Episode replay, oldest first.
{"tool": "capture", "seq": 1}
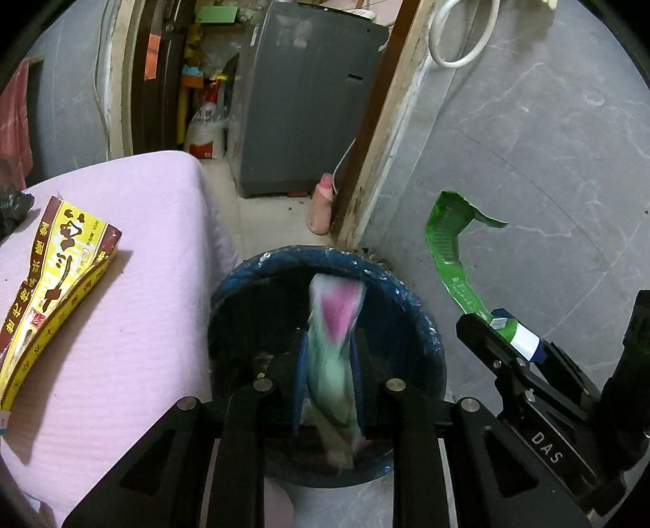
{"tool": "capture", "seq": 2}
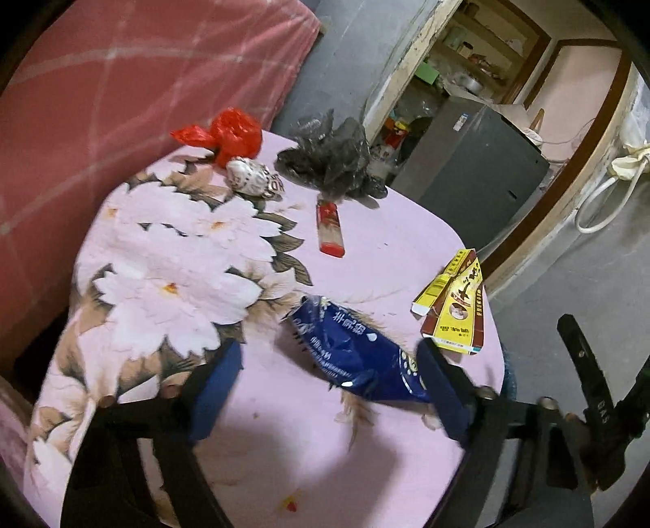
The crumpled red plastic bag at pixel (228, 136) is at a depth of 20.0 cm.
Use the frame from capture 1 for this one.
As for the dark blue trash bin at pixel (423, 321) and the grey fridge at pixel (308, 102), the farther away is the grey fridge.
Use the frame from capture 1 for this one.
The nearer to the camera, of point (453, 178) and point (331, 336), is point (331, 336).
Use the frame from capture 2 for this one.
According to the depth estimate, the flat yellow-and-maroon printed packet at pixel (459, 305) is 23.2 cm from the camera.
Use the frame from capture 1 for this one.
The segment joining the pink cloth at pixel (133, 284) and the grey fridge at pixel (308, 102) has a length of 92.6 cm.
